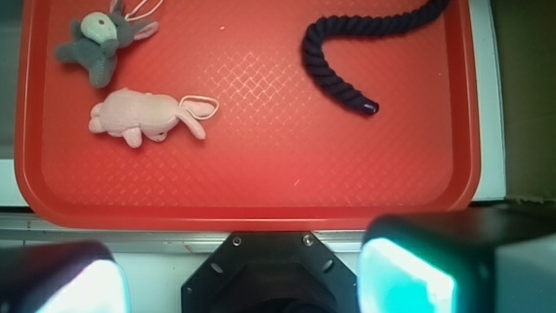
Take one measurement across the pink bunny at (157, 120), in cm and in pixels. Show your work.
Actual span ≈ 9.5 cm
Opposite edges: (90, 114), (201, 125)
Span in the image = √((201 - 90)² + (125 - 114)²) = 112 px
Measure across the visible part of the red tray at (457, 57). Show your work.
Actual span ≈ 40.6 cm
Opposite edges: (20, 69), (474, 69)
Span in the image = 474 - 20 = 454 px
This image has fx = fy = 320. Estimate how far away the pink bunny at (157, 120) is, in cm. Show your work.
Depth = focal length × actual span / span in the image = 320 × 9.5 / 112 = 27.1 cm
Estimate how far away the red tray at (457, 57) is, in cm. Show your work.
Depth = focal length × actual span / span in the image = 320 × 40.6 / 454 = 28.6 cm
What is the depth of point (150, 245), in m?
0.28
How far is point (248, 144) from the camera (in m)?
0.29
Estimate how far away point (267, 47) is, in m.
0.29
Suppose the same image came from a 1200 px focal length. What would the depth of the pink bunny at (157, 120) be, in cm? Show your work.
Depth = focal length × actual span / span in the image = 1200 × 9.5 / 112 = 101.8 cm
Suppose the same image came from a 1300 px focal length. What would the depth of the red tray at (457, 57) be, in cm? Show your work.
Depth = focal length × actual span / span in the image = 1300 × 40.6 / 454 = 116.3 cm
